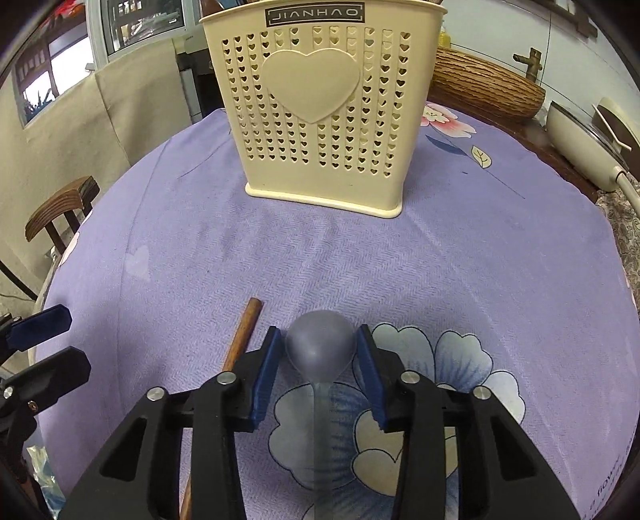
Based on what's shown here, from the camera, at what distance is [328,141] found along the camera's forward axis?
14.2 centimetres

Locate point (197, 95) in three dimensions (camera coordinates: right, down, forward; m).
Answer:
(-0.458, -0.653, 0.661)

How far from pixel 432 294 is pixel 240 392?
121 mm

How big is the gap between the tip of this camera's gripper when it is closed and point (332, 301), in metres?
0.02

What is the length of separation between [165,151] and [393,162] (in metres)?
0.32

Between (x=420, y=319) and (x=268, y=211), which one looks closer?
(x=420, y=319)

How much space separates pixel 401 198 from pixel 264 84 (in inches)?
5.26

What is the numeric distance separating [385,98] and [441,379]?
155mm

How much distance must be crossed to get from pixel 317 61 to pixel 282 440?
0.640 ft

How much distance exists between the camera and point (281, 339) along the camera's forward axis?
0.12 m

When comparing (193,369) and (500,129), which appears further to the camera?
(500,129)

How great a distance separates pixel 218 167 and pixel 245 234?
0.11m

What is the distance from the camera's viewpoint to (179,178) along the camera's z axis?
0.740 ft

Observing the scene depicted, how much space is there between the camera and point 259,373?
0.08 metres

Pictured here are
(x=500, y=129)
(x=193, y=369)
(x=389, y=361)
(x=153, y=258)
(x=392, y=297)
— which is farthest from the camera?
(x=500, y=129)

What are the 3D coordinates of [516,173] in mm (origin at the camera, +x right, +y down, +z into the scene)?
(263, -129, 231)

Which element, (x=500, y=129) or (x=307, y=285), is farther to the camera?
(x=500, y=129)

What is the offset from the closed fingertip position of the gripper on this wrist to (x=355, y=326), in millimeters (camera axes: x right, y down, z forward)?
(18, -6, 2)

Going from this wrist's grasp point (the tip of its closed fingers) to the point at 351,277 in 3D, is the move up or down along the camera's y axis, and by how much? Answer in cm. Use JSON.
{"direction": "up", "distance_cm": 3.1}

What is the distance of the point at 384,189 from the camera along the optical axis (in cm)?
16.2

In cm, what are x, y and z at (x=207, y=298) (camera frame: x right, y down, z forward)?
(-7.1, 1.8, 14.3)

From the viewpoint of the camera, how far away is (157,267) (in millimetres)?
158

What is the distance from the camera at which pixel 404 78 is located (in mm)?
94

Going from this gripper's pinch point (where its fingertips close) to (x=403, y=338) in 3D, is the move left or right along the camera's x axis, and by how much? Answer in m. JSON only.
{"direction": "right", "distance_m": 0.045}

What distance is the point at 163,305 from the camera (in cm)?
14.0

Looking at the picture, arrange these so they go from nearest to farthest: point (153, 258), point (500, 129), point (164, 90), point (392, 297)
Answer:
point (392, 297), point (153, 258), point (500, 129), point (164, 90)

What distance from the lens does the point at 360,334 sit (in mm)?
115
